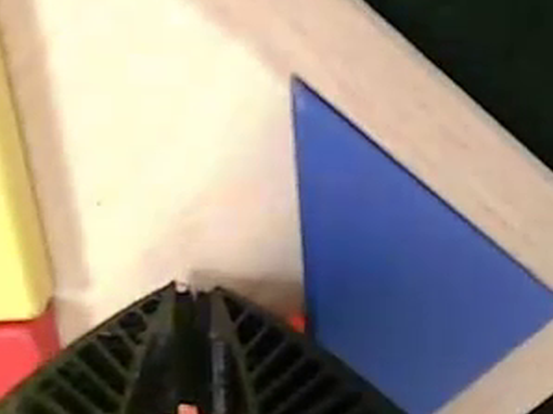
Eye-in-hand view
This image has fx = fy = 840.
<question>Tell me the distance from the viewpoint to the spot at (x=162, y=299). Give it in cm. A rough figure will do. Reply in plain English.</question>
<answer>The camera sees the spot at (x=162, y=299) at a depth of 12 cm.</answer>
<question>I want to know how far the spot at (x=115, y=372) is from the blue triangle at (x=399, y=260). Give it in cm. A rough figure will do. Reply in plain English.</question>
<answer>The 3D distance between the spot at (x=115, y=372) and the blue triangle at (x=399, y=260) comes to 4 cm.</answer>
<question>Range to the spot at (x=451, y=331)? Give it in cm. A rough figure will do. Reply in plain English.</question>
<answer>The z-distance from the camera to the spot at (x=451, y=331) is 13 cm.</answer>
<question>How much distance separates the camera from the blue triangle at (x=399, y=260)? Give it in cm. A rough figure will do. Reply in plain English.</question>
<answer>The camera's distance to the blue triangle at (x=399, y=260) comes out to 12 cm.</answer>
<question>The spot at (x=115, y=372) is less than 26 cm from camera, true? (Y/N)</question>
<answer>Y.</answer>
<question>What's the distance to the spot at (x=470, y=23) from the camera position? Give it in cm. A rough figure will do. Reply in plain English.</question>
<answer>The camera is separated from the spot at (x=470, y=23) by 11 cm.</answer>
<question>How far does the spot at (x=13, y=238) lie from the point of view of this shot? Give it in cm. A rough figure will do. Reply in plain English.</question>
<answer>The distance between the lens and the spot at (x=13, y=238) is 12 cm.</answer>
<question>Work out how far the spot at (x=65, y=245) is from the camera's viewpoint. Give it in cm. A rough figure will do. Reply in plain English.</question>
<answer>The camera sees the spot at (x=65, y=245) at a depth of 13 cm.</answer>
